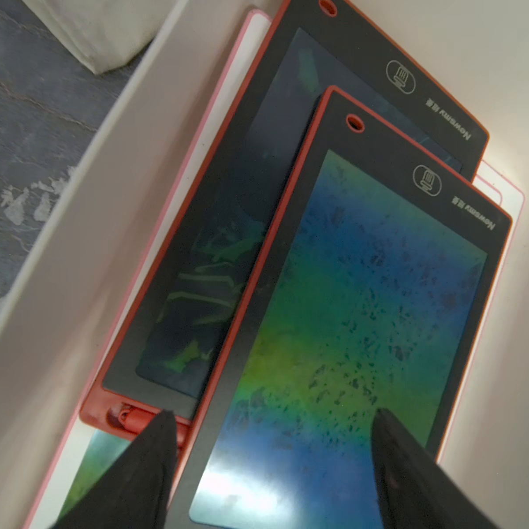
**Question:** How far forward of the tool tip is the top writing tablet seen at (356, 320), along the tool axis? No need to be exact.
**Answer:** 6 cm more.

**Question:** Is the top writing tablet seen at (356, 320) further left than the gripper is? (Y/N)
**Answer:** N

